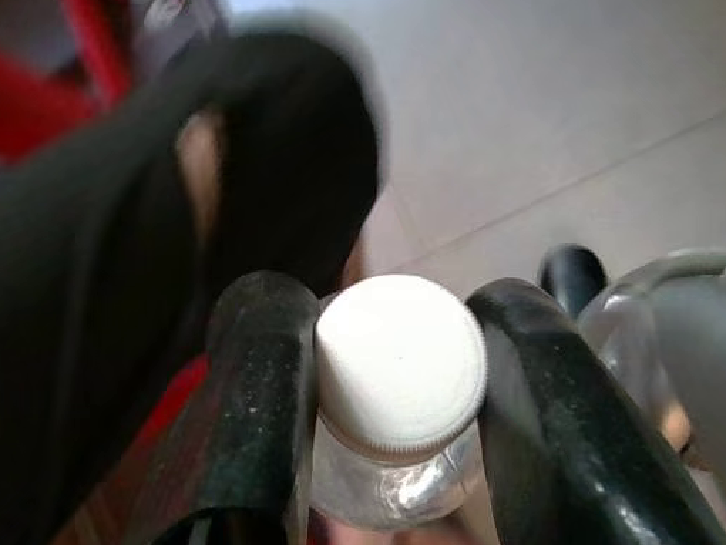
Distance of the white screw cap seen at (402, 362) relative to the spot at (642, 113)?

It's about 0.653 m.

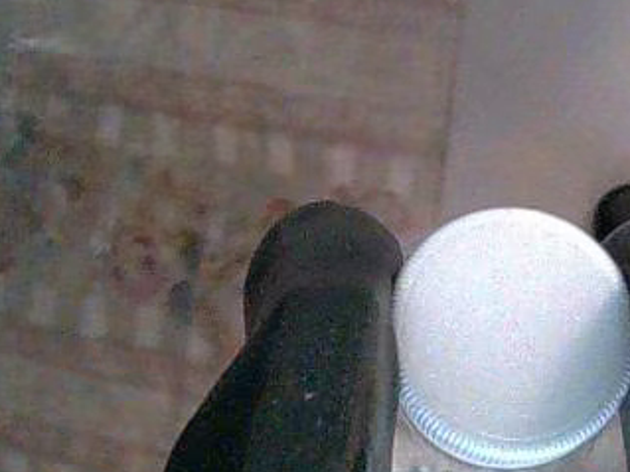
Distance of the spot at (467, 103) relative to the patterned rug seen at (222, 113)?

It's about 0.208 m.

